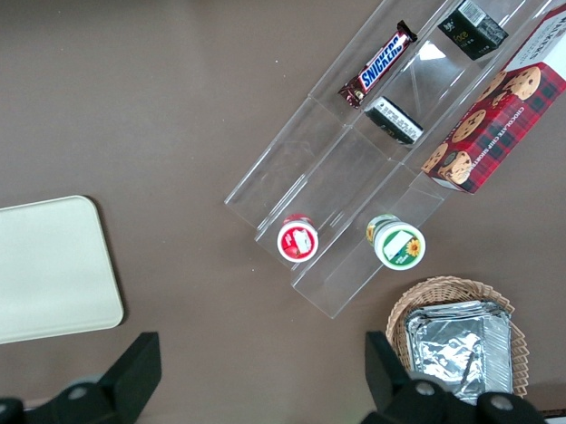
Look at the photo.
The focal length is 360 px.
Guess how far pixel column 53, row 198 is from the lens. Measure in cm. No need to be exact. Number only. 65
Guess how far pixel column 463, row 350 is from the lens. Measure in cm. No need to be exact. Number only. 60
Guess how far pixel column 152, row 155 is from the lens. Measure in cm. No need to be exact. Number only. 62
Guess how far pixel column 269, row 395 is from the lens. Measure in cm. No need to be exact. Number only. 70
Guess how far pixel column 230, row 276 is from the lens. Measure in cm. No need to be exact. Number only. 66
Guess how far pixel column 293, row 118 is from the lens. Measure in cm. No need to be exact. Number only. 59
